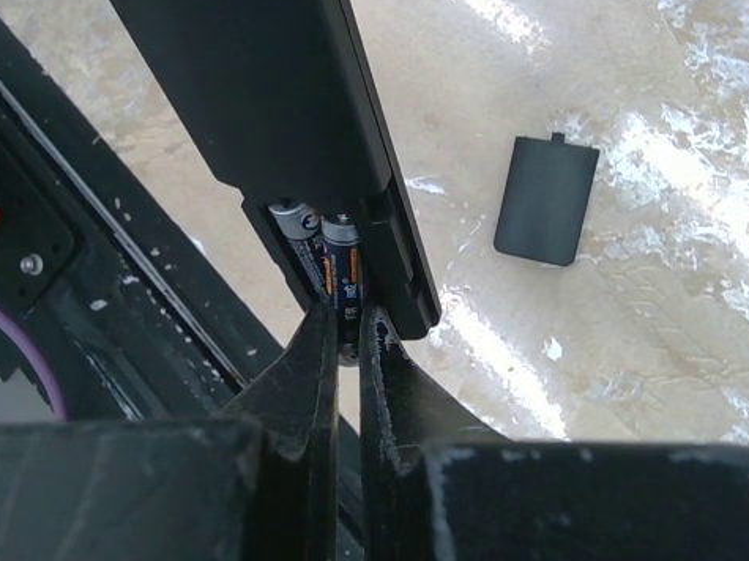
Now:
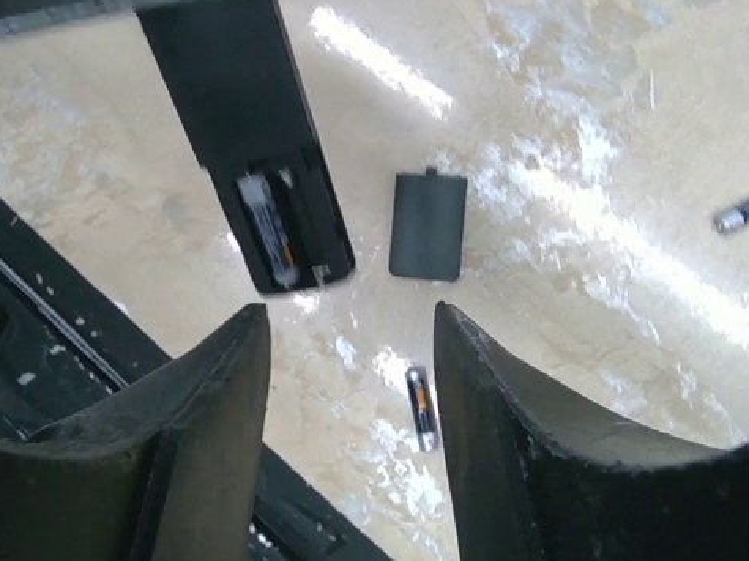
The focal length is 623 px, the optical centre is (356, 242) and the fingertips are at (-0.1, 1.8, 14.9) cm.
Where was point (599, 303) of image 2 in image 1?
[738, 314]
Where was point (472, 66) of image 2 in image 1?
[624, 17]
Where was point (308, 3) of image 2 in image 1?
out of view
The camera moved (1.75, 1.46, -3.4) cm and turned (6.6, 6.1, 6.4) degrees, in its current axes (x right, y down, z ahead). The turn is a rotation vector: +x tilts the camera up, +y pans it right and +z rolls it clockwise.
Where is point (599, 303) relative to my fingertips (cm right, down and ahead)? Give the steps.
Same point in image 1: (738, 314)
Lens distortion: small
With the camera's turn undone = (738, 314) rotated by (-6.6, -6.1, -6.4) degrees = (666, 344)
Parallax in x = 666 - 599 = 67 px
Pixels from centre = 666 - 356 = 310 px
Depth = (focal length · move right - pixels from centre · move ahead) / parallax = (623 · 1.75 - 310 · (-3.4)) / 67 = (1090.25 - (-1054)) / 67 = 2144.25 / 67 = 32.0 cm
Right of the camera ≈ 12.6 cm
Down from the camera ≈ 3.1 cm
From the fingertips = (right, down, depth) - fingertips = (12.6, 3.1, 32.0) - (-0.1, 1.8, 14.9) = (12.7, 1.3, 17.1) cm
Is that point where the fingertips would close? no
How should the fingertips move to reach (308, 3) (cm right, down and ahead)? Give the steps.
Same point in image 1: out of view, so can't triangulate
Estimated depth ≈ 35.5 cm
Right of the camera = (x - centre x) · depth / focal length = (308 - 356) · 35.5 / 623 = -2.7 cm
Down from the camera = (y - centre y) · depth / focal length = (3 - 242) · 35.5 / 623 = -13.6 cm
From the fingertips = (right, down, depth) - fingertips = (-2.7, -13.6, 35.5) - (-0.1, 1.8, 14.9) = (-2.6, -15.4, 20.6) cm
Is that point where the fingertips would close? no
